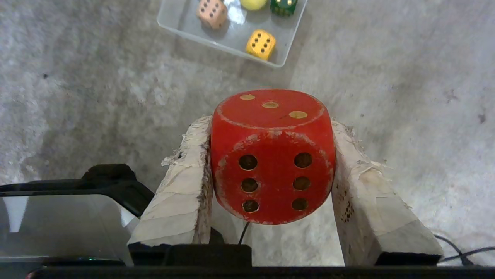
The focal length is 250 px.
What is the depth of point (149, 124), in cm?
56.7
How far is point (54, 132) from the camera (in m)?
0.582
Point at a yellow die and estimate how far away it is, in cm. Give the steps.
Position in the image: (260, 47)
Opposite edges: (256, 56), (266, 31)
Size in the image = √((266 − 256)² + (56 − 31)²) = 27 px
Physical size ≈ 5.2 cm
Depth = focal length × physical size / size in the image = 250 × 5.2 / 27 = 48.1 cm
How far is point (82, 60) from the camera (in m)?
0.562
